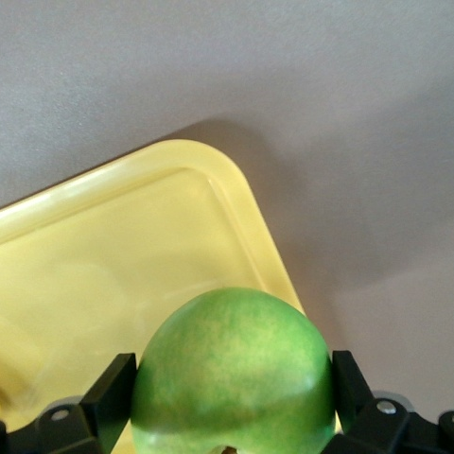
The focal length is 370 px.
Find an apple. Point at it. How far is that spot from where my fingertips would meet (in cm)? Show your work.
Where the fingertips would meet: at (234, 361), depth ≈ 16.4 cm
Apple: at (234, 376), depth ≈ 12.1 cm
Ahead = object depth - fingertip depth = 12.1 - 16.4 = -4.3 cm
Right of the fingertips ≈ 0.3 cm
Down from the fingertips ≈ -1.0 cm
Distance = sqrt(ahead^2 + right^2 + down^2) = sqrt((-4.3)^2 + 0.3^2 + (-1.0)^2) = 4.4 cm
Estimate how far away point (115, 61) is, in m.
0.192
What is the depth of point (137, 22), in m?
0.184
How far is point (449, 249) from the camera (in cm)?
24.3
